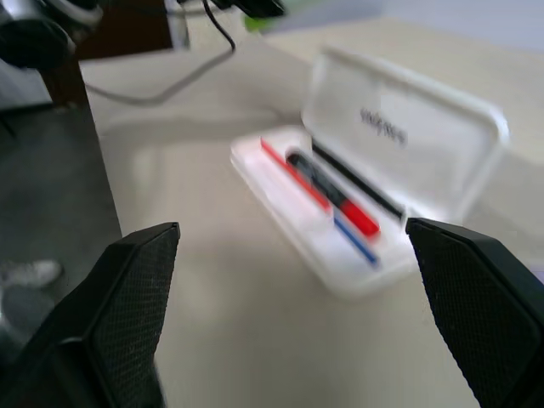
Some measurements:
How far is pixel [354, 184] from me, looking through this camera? From the lens, pixel [354, 184] is about 30.3 cm away.
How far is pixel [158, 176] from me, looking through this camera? From the lens, pixel [158, 176] is about 33.7 cm away.
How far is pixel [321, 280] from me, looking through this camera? From the lens, pixel [321, 280] is about 23.3 cm away.
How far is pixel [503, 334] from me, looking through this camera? From the lens, pixel [503, 334] is about 6.1 cm away.
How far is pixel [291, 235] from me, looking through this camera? From the lens, pixel [291, 235] is about 26.8 cm away.
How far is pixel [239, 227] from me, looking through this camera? From the lens, pixel [239, 227] is about 27.7 cm away.
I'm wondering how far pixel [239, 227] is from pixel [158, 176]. The distance separating pixel [158, 176] and pixel [239, 227] is roughly 11.6 cm.
